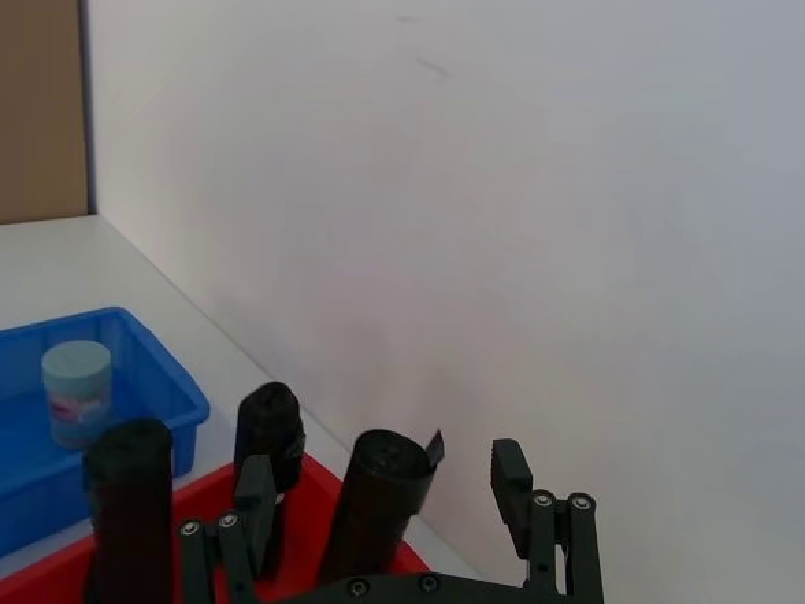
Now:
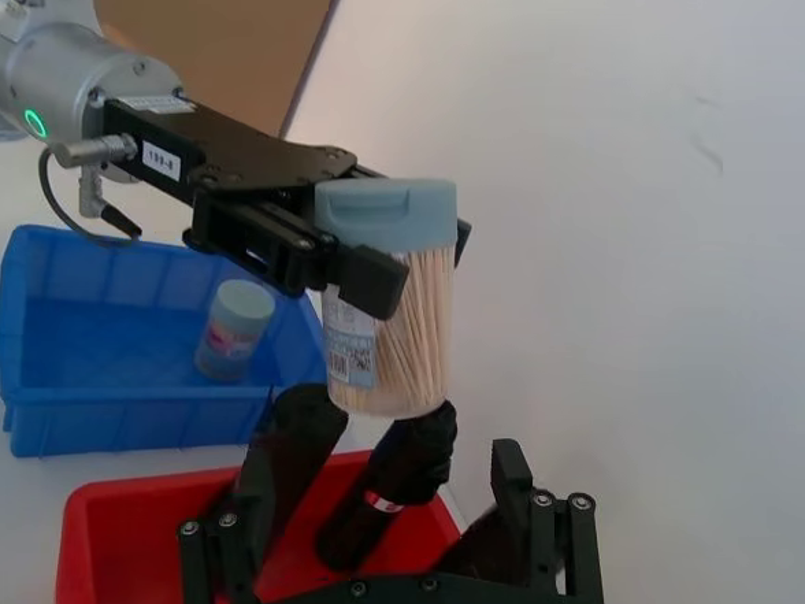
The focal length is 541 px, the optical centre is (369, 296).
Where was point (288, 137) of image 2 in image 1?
[96, 179]
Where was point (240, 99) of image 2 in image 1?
[29, 156]
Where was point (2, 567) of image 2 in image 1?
out of view
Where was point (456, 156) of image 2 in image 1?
[244, 147]
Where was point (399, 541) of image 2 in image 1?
[307, 526]
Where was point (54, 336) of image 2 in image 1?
out of view
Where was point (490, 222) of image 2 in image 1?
[293, 198]
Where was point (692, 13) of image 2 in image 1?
out of view
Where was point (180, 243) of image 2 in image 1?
[5, 325]
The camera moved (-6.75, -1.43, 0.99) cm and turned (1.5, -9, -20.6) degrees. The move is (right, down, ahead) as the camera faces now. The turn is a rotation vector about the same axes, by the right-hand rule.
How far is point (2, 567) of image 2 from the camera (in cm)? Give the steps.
In image 1: out of view, so can't triangulate
Depth ≈ 30.2 cm
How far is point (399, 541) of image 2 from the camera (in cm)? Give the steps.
In image 1: (307, 526)
Lens distortion: small
Without the rotation = (307, 526) rotated by (-1.5, 9, 20.6) degrees = (311, 517)
Disparity in x = 311 − 399 = -88 px
Pixels from centre = 311 − 369 = -58 px
Depth = (focal length × move right − pixels from centre × move ahead) / disparity = (541 × (-6.75) − (-58) × 0.99) / (-88) = (-3651.75 − (-57.42)) / (-88) = -3594.33 / (-88) = 40.8 cm
